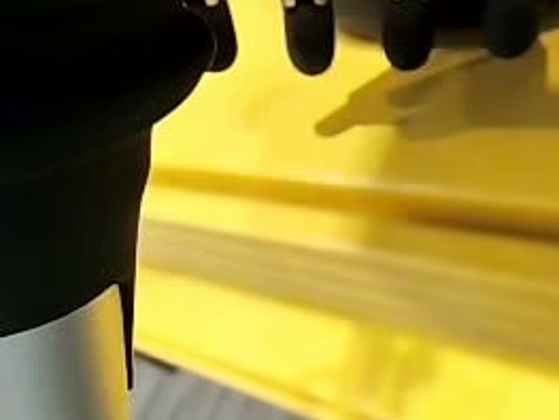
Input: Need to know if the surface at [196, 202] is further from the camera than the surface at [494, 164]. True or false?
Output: true
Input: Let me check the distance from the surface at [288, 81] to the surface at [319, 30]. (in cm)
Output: 5.1 cm
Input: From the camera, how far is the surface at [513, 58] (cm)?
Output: 15.3 cm
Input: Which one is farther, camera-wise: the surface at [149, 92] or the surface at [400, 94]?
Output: the surface at [400, 94]
